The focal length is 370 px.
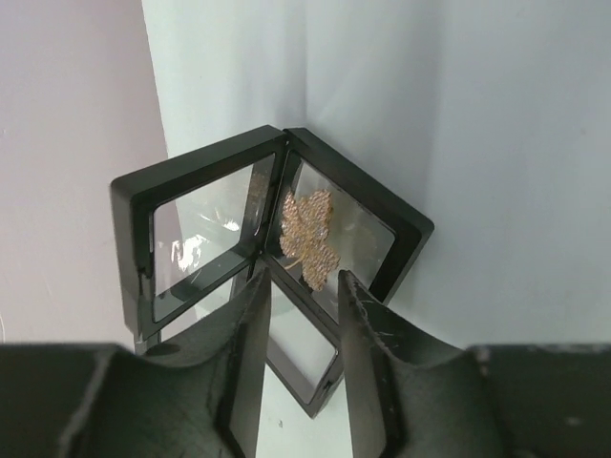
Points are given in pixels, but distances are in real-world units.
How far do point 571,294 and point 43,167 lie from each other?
0.906 feet

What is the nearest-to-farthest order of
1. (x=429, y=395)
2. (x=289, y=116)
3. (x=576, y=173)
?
(x=429, y=395), (x=576, y=173), (x=289, y=116)

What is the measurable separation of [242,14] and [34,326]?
0.804 ft

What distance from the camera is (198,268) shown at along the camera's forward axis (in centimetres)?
16.3

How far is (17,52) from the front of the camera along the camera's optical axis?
0.21m

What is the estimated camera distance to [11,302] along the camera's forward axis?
0.24m

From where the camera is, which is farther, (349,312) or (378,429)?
(349,312)

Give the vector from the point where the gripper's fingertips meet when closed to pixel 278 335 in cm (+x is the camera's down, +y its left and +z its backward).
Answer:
(4.0, 1.5, -5.8)

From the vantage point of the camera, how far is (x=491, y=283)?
0.11 metres

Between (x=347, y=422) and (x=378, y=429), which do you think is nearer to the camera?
(x=378, y=429)

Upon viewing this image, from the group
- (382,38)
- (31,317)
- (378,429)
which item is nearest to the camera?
(378,429)

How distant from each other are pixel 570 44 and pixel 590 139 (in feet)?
0.07

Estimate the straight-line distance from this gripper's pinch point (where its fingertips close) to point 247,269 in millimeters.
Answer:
52

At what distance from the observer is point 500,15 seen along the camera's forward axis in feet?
0.30

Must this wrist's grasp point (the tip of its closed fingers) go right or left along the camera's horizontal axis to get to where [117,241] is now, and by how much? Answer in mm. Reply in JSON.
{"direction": "left", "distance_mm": 56}

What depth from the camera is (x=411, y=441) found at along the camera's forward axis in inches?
2.02

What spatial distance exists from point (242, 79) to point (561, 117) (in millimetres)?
129

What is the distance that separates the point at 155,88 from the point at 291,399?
0.727ft

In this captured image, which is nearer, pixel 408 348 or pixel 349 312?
pixel 408 348

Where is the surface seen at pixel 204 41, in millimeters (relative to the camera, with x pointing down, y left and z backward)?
(-94, 51, -182)

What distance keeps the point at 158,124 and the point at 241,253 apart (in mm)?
138

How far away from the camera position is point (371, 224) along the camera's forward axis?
13.3 cm

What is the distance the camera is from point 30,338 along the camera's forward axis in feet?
0.83

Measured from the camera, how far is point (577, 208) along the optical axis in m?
0.09

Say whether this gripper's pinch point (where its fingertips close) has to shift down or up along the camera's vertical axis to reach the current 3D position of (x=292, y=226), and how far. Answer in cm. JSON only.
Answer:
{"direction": "up", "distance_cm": 2.0}

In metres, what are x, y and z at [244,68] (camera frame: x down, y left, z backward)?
(-0.073, 0.029, -0.166)

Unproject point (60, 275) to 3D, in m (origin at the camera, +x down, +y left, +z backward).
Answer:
(0.030, 0.172, -0.256)
